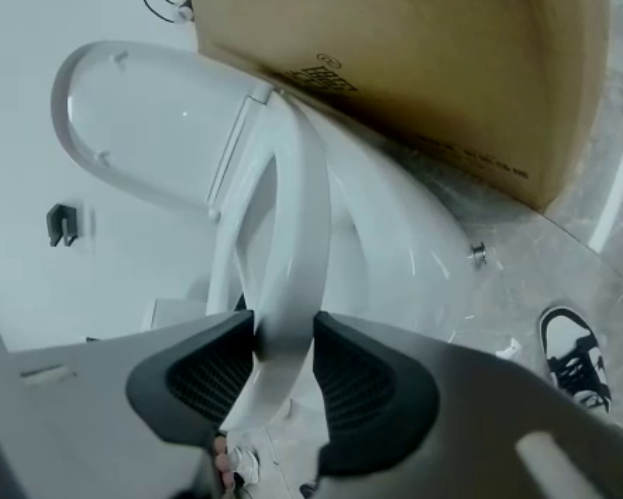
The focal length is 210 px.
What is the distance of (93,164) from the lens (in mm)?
359

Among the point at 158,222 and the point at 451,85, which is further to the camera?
the point at 158,222

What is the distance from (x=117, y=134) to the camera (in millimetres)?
344

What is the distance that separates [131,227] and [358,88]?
100.1cm

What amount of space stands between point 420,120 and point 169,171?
0.566 m

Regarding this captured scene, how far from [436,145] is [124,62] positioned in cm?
70.8

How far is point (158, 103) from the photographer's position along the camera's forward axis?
0.332 metres

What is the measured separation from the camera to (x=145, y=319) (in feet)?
2.695

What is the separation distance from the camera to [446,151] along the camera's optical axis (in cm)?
38.6

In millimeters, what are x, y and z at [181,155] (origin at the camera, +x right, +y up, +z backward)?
(-320, 222, -430)

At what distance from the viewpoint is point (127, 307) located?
1028mm

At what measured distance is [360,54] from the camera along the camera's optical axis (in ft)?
0.519

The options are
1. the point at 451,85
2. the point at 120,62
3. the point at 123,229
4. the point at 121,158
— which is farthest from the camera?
the point at 123,229

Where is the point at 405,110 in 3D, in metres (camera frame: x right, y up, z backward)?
(0.151, 0.208, -0.274)

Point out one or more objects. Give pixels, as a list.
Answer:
- seat (300, 217)

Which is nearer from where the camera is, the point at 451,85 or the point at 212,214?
the point at 451,85

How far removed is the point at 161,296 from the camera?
3.526ft

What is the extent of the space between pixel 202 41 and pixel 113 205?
0.757 meters
